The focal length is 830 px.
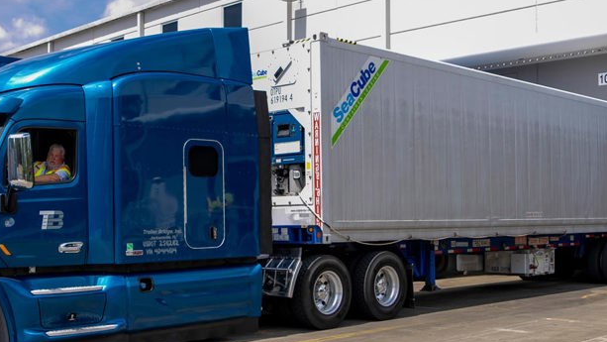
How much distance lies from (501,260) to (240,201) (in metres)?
6.53

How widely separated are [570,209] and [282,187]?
24.1 ft

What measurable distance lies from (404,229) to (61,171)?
5.42m

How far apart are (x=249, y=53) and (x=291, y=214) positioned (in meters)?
2.21

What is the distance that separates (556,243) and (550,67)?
21.6 ft

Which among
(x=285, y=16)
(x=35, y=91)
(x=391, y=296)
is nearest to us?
(x=35, y=91)

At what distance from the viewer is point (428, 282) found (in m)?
13.0

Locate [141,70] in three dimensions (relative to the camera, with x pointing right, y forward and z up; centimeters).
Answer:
(-177, 907, 109)

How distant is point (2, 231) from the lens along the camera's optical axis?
790 cm

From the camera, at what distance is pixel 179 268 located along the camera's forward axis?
30.6ft

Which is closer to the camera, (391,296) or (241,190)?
(241,190)

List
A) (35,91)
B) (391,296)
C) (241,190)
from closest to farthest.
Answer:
(35,91) < (241,190) < (391,296)

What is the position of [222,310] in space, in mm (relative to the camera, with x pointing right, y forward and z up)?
(-943, 9602, -1621)

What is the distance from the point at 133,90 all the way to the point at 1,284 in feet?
7.99

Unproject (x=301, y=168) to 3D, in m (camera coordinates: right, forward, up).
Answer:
(-0.03, 11.06, 0.04)

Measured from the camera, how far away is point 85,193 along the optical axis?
8.50 m

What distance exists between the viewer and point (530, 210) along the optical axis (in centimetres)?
1488

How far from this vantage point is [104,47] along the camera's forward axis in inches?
351

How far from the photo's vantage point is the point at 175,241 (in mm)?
9193

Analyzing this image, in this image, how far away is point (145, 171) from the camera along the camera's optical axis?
8933 mm

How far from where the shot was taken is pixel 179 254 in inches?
364

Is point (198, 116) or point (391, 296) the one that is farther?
point (391, 296)

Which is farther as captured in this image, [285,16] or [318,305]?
[285,16]
